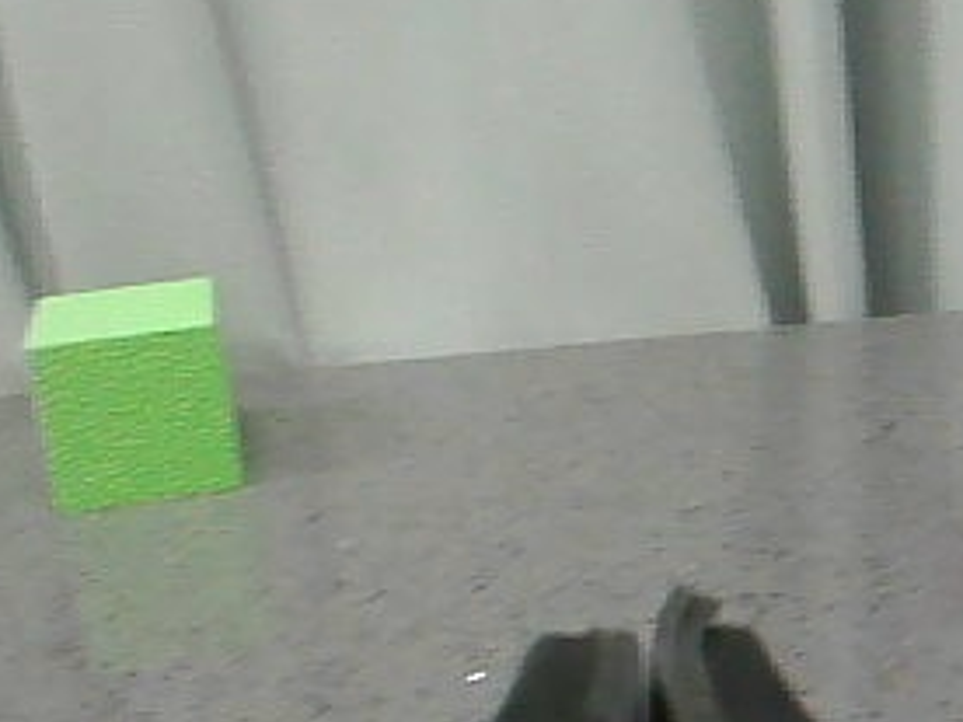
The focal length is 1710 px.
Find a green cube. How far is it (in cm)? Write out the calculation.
Position in the image: (130, 367)
Edge pixels: (116, 290), (149, 500)
Size in pixels = √((149 - 116)² + (500 - 290)²) = 213 px
Physical size ≈ 7.6 cm
Depth = focal length × physical size / size in pixels = 1710 × 7.6 / 213 = 61.0 cm
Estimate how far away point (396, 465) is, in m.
0.601
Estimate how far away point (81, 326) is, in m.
0.574
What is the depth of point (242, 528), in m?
0.558
